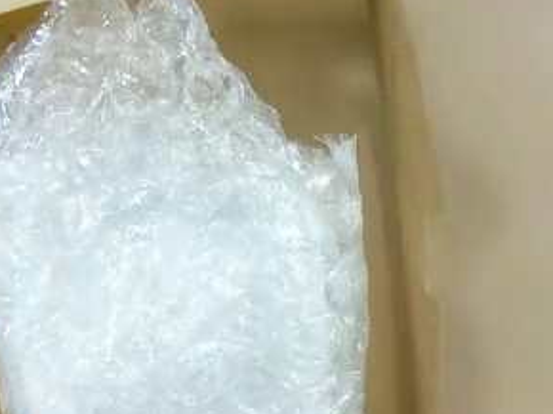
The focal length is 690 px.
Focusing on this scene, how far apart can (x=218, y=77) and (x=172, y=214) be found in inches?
0.79

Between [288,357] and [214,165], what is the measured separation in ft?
0.093

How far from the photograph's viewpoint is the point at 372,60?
31.2 centimetres

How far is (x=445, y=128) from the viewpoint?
31.0 cm

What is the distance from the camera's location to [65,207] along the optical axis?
89mm

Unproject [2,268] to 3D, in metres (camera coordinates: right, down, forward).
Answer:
(-0.037, 0.008, 0.090)

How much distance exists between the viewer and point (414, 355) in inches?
12.43

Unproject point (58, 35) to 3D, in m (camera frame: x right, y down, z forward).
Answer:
(-0.030, -0.025, 0.093)

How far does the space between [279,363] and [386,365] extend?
0.239m

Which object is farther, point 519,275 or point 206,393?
point 519,275

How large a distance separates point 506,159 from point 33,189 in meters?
0.260

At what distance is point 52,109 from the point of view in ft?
0.296

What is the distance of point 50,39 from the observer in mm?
93

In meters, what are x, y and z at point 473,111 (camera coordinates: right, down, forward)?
(0.091, -0.044, 0.309)

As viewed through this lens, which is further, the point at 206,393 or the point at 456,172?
the point at 456,172

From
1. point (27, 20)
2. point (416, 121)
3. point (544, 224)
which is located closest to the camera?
point (416, 121)

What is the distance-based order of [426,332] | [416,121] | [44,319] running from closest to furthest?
[44,319]
[416,121]
[426,332]

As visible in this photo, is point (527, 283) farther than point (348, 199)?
Yes

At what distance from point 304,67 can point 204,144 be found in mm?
230

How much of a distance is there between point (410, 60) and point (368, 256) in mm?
114

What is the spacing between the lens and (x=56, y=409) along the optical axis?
0.302 ft

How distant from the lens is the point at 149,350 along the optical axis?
91 mm

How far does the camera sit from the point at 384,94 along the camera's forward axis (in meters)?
0.312
